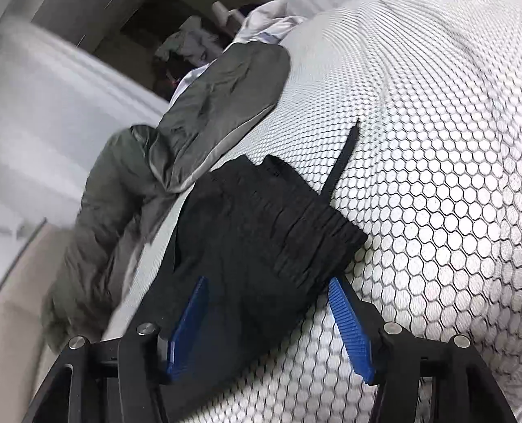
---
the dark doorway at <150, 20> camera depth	298.3 centimeters.
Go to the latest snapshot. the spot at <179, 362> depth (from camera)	6.9 centimeters.
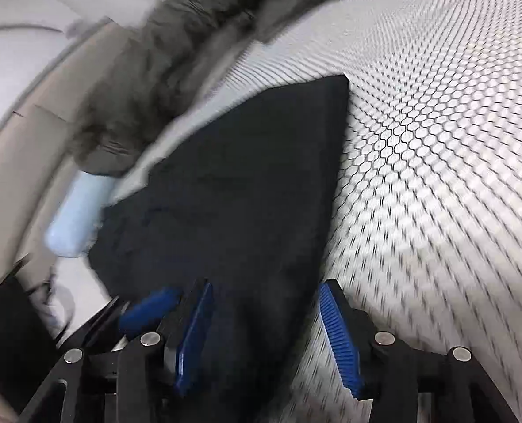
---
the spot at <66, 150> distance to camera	121.8 centimeters.
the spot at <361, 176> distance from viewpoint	18.0 centimeters.
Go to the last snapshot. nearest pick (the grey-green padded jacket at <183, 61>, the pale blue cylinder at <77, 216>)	The grey-green padded jacket.
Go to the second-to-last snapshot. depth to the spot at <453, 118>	13.4 centimeters.
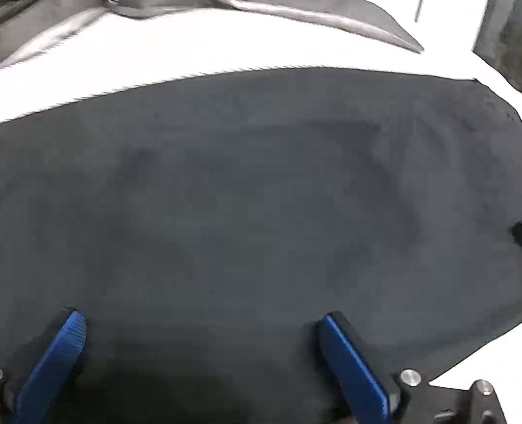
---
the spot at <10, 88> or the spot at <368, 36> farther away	The spot at <368, 36>.
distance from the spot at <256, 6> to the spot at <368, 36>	22.2 centimeters.
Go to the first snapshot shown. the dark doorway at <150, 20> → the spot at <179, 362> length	473.9 centimeters.
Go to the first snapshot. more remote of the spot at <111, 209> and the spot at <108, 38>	The spot at <108, 38>.
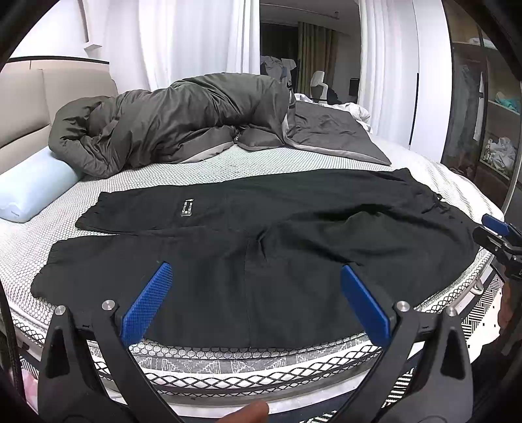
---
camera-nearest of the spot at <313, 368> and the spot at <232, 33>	The spot at <313, 368>.
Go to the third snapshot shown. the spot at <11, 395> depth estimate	4.9 centimeters.
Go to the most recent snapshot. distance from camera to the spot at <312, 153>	76.2 centimeters.
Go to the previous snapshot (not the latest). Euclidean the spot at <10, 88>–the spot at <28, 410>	40.4 centimeters.
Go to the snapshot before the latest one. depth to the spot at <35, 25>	34.3 centimeters.
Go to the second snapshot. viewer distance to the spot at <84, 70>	141.9 centimeters.
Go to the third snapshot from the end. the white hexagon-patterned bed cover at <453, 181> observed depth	12.9 centimeters.
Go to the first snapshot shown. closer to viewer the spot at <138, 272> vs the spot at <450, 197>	The spot at <450, 197>.
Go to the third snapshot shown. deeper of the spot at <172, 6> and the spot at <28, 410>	The spot at <172, 6>.
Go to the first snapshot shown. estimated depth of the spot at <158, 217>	78.2 centimeters.
